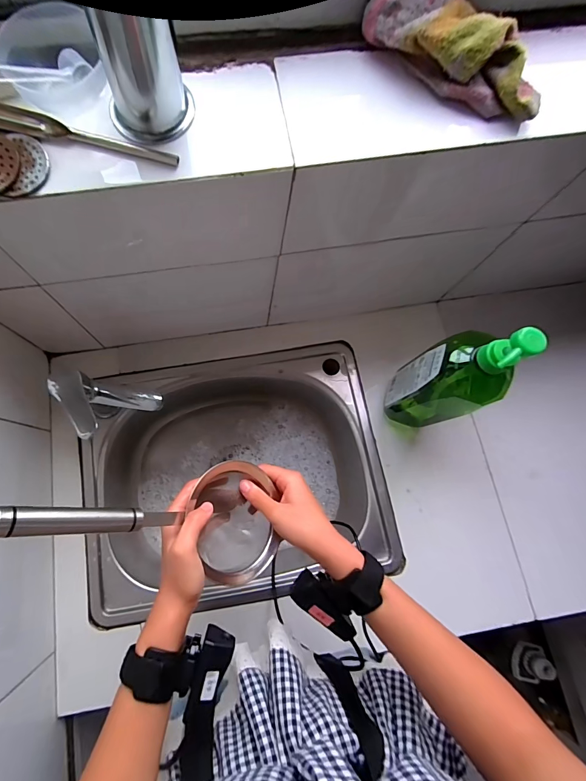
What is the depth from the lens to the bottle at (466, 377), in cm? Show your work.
Opposite edges: (384, 409), (547, 336)
Physical span parallel to the image plane ~ 24.7 cm
Span in pixels = sqrt((547 - 384)**2 + (409 - 336)**2) = 179 px
Focal length ~ 350 px
Distance = focal length * physical span / span in pixels = 350 * 24.7 / 179 = 48.3 cm
